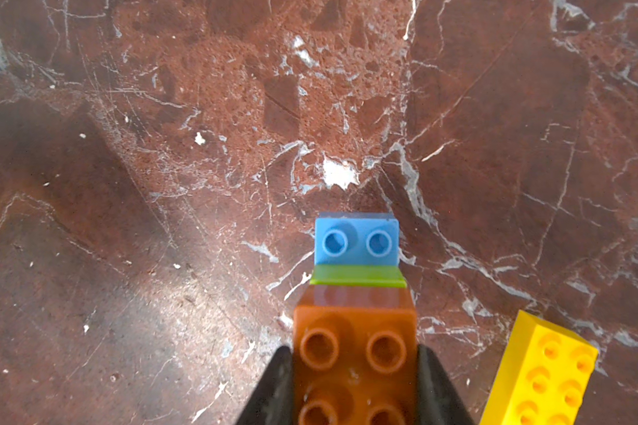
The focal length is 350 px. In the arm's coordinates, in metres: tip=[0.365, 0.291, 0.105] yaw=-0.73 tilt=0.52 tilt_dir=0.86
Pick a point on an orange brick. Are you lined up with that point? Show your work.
Orange brick: at (354, 365)
Spot straight below the gripper: (354, 361)
Gap right in the image ≈ -0.001 m
Gap up in the image ≈ 0.004 m
Image right, in the arm's axes = (cos(yaw), sin(yaw)) = (cos(-0.73), sin(-0.73)) = (0.745, -0.667)
Image up, in the arm's axes = (-sin(yaw), cos(yaw)) = (0.667, 0.745)
Move = gap right * image right + gap up * image up = -0.001 * (0.745, -0.667) + 0.004 * (0.667, 0.745) = (0.002, 0.004) m
New position = tip + move = (0.365, 0.291) + (0.002, 0.004) = (0.367, 0.295) m
Length of the move = sqrt(0.002^2 + 0.004^2) = 0.004 m
Lined up (within 0.02 m)? 0.004 < 0.02, so yes
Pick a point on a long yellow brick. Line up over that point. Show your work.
Long yellow brick: at (538, 388)
Spot straight below the gripper: (354, 361)
Gap right in the image ≈ 0.087 m
Gap up in the image ≈ -0.045 m
Image right, in the arm's axes = (cos(yaw), sin(yaw)) = (cos(-0.73), sin(-0.73)) = (0.745, -0.667)
Image up, in the arm's axes = (-sin(yaw), cos(yaw)) = (0.667, 0.745)
Move = gap right * image right + gap up * image up = 0.087 * (0.745, -0.667) + (-0.045) * (0.667, 0.745) = (0.035, -0.092) m
New position = tip + move = (0.365, 0.291) + (0.035, -0.092) = (0.400, 0.199) m
Length of the move = sqrt(0.035^2 + (-0.092)^2) = 0.098 m
Lined up already (within 0.02 m)? 0.098 >= 0.02, so no
